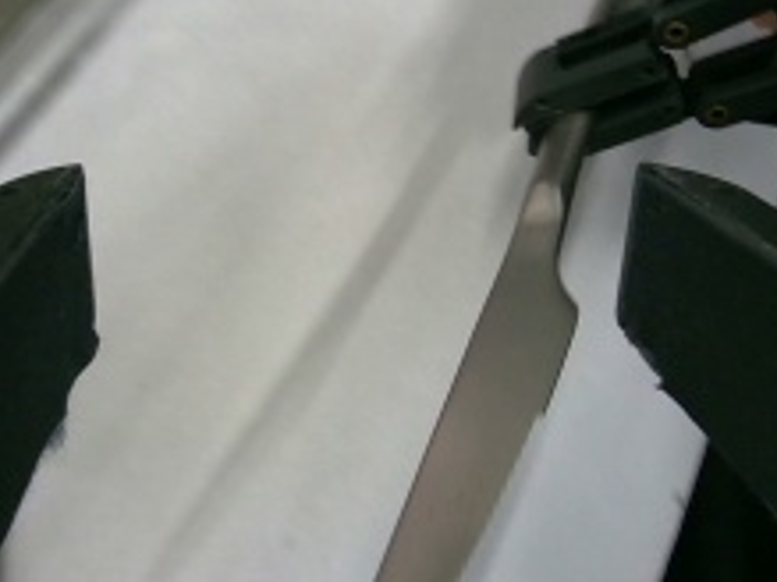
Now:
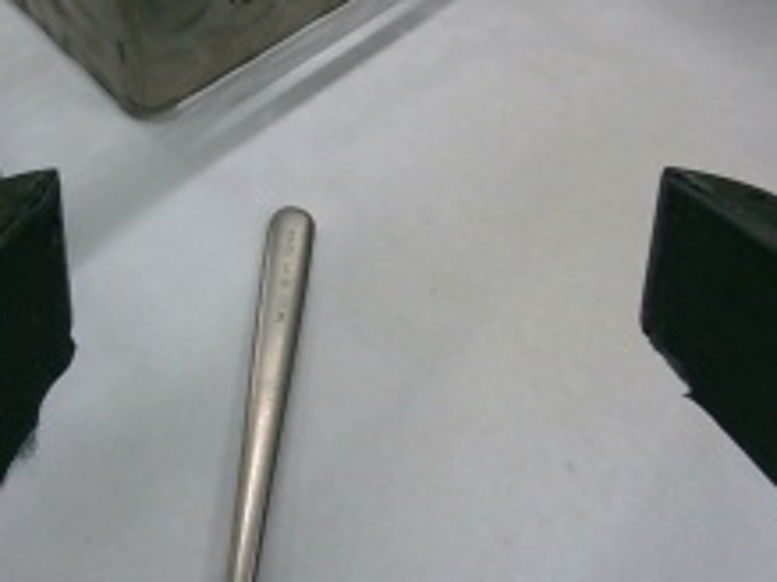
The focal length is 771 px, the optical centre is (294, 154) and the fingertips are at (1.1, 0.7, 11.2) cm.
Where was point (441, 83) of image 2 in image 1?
[132, 114]
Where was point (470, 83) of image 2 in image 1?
[164, 105]
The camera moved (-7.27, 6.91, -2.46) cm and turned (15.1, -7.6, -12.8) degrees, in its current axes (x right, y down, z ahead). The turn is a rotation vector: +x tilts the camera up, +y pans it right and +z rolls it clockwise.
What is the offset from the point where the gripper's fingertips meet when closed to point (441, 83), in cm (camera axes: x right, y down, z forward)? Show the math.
In image 1: (132, 114)
Lens distortion: small
Without the rotation = (132, 114) rotated by (-15.1, 7.6, 12.8) degrees = (225, 293)
Parallax in x = 225 − 441 = -216 px
Pixels from centre = 225 − 294 = -69 px
Depth = (focal length × move right − pixels from centre × move ahead) ÷ parallax = (771 × (-7.27) − (-69) × (-2.46)) ÷ (-216) = (-5605.17 − 169.74) ÷ (-216) = -5774.91 ÷ (-216) = 26.7 cm
Right of the camera = (x − centre x) × depth ÷ focal length = (441 − 294) × 26.7 ÷ 771 = 5.1 cm
Down from the camera = (y − centre y) × depth ÷ focal length = (83 − 154) × 26.7 ÷ 771 = -2.5 cm
From the fingertips = (right, down, depth) − fingertips = (5.1, -2.5, 26.7) − (1.1, 0.7, 11.2) = (4.0, -3.2, 15.5) cm
Between the fingers? no
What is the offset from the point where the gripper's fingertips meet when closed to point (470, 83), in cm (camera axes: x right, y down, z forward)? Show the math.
In image 1: (164, 105)
Lens distortion: small
Without the rotation = (164, 105) rotated by (-15.1, 7.6, 12.8) degrees = (257, 292)
Parallax in x = 257 − 470 = -213 px
Pixels from centre = 257 − 294 = -37 px
Depth = (focal length × move right − pixels from centre × move ahead) ÷ parallax = (771 × (-7.27) − (-37) × (-2.46)) ÷ (-213) = (-5605.17 − 91.02) ÷ (-213) = -5696.19 ÷ (-213) = 26.7 cm
Right of the camera = (x − centre x) × depth ÷ focal length = (470 − 294) × 26.7 ÷ 771 = 6.1 cm
Down from the camera = (y − centre y) × depth ÷ focal length = (83 − 154) × 26.7 ÷ 771 = -2.5 cm
From the fingertips = (right, down, depth) − fingertips = (6.1, -2.5, 26.7) − (1.1, 0.7, 11.2) = (5.0, -3.2, 15.5) cm
Between the fingers? no
